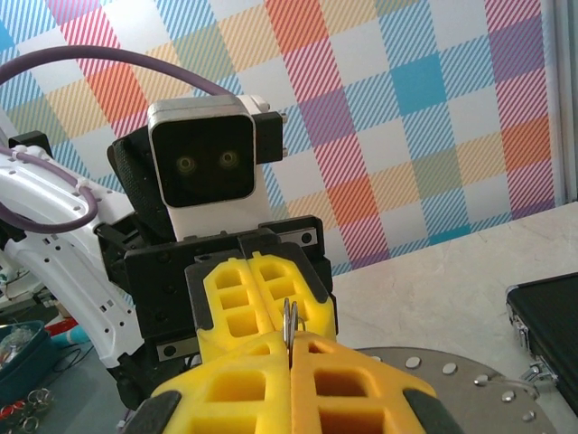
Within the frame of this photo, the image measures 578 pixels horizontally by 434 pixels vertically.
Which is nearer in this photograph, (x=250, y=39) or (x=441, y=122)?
(x=250, y=39)

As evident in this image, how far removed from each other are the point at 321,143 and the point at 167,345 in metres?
0.558

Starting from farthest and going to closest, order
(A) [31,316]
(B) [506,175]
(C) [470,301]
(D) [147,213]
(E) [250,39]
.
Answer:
(A) [31,316] > (B) [506,175] > (E) [250,39] > (C) [470,301] > (D) [147,213]

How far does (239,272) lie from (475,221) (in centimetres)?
73.3

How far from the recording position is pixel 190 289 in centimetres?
13.7

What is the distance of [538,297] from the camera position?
41.1cm

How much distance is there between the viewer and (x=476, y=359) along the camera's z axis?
0.440 m

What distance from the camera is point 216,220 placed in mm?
170

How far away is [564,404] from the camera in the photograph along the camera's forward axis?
359mm

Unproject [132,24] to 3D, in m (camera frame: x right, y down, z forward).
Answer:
(-0.263, -0.333, 0.607)

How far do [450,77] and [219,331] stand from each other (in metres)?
0.676

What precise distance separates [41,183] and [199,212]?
264 millimetres

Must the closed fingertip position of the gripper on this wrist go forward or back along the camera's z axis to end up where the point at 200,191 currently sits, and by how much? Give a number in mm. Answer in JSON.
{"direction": "forward", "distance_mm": 63}

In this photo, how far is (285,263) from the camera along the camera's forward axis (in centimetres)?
14.8

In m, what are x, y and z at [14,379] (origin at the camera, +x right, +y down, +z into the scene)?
(-0.521, 0.311, 0.680)

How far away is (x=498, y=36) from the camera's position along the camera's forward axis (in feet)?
2.009

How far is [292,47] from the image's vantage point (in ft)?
2.026

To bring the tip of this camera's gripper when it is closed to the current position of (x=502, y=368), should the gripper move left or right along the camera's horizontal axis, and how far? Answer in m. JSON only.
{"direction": "right", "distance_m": 0.257}

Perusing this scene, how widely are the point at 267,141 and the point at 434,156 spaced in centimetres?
61.4

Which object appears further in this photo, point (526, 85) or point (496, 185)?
point (496, 185)

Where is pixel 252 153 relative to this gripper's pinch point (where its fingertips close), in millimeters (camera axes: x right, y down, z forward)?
(-15, -63, 60)

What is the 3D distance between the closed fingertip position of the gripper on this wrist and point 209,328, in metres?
0.039

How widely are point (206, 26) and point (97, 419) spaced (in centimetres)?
68.3

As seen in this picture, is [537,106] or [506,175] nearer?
[537,106]

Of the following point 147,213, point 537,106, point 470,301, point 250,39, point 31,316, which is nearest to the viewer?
point 147,213

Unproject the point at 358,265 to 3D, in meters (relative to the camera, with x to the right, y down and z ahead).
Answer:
(0.163, 0.104, 0.781)

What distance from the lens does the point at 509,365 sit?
41.7 cm
